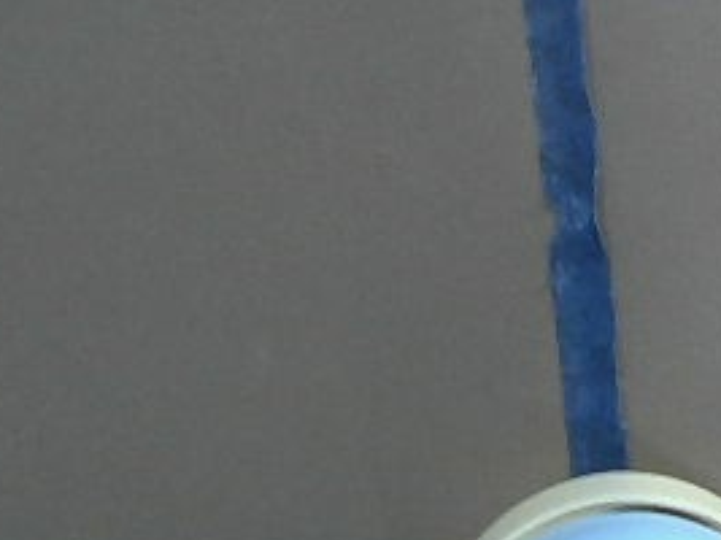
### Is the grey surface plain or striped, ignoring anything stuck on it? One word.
Plain

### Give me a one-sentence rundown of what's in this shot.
A plain grey-brown surface with a blue strip running down its right side to a partly visible round object with a cream rim and light blue inside.

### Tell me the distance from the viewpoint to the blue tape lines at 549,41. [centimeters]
20.4 cm or so.

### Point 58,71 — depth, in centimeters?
I'd estimate 21.6 cm.

